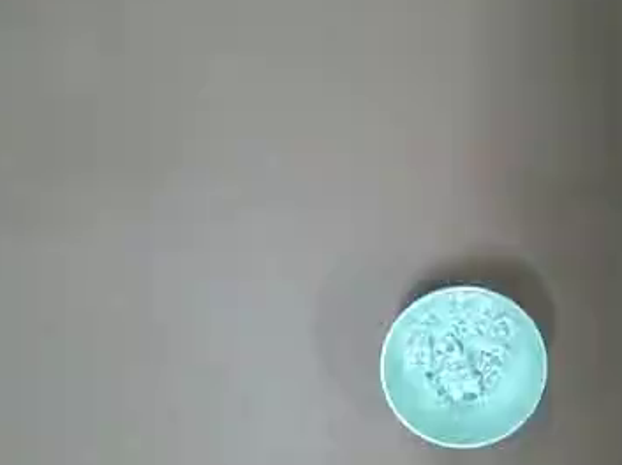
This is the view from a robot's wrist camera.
How much is the distance from the point at <393, 388> to the point at <37, 226>?
A. 19.5 cm
B. 34.5 cm
Answer:
B
Guess how far the point at <208, 110> is from the lens.
A. 61.3 cm
B. 212.7 cm
C. 396.3 cm
D. 114.1 cm
Answer:
A
What is the depth value of the point at <221, 67>?
A. 89.5 cm
B. 60.9 cm
Answer:
B
Give me the range from the camera to the point at <536, 2>.
A. 99.8 cm
B. 56.2 cm
C. 17.9 cm
D. 31.7 cm
Answer:
B
